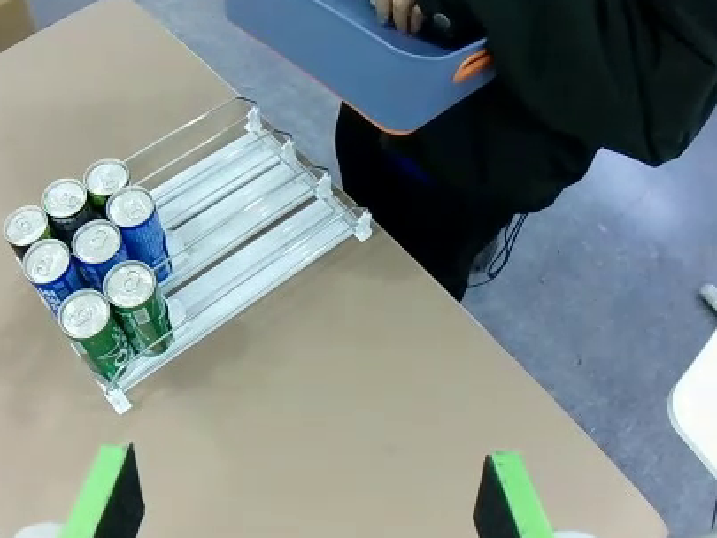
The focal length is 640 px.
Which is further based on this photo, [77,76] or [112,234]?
[77,76]

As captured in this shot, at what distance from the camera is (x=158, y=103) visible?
0.88m

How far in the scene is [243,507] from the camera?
625mm

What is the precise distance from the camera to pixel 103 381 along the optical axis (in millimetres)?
652

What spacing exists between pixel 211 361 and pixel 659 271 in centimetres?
166.3

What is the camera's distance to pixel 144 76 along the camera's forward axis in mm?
909

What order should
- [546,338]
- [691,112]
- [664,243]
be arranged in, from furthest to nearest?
[664,243], [546,338], [691,112]

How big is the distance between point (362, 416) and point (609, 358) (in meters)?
1.29

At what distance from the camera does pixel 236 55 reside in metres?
2.16

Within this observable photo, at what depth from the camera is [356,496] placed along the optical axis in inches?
25.36

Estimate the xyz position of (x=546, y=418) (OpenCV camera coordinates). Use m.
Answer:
(0.221, 0.172, 0.709)

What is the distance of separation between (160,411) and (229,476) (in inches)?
4.21

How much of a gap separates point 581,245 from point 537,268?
19.1 cm

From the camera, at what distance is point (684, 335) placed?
1.81 meters

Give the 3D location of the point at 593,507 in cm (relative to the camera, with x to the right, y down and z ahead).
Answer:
(27.4, 26.8, 66.1)

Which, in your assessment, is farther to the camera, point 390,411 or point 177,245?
point 177,245

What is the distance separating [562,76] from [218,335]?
463 mm

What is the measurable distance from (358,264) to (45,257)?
37.0 centimetres

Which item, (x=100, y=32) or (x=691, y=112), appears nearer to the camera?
(x=691, y=112)

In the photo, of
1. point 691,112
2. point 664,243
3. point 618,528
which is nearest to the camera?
point 691,112

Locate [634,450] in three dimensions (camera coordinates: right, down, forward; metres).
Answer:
(0.783, 0.498, 1.625)

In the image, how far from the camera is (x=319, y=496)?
64.0 cm

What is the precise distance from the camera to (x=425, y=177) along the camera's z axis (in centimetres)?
87.6
